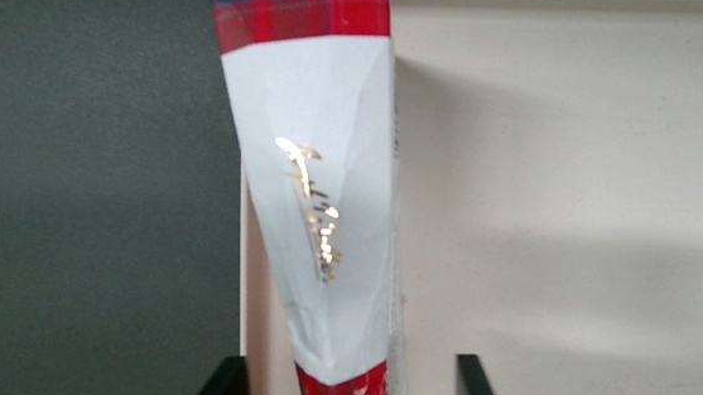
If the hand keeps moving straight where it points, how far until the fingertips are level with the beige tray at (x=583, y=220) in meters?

0.053 metres

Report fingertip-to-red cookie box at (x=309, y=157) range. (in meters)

0.089 metres

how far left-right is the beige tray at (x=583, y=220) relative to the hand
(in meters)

Right: 0.098 metres

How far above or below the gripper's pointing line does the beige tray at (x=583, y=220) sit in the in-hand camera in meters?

Up: 0.041 metres

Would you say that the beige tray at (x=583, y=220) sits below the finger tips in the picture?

No

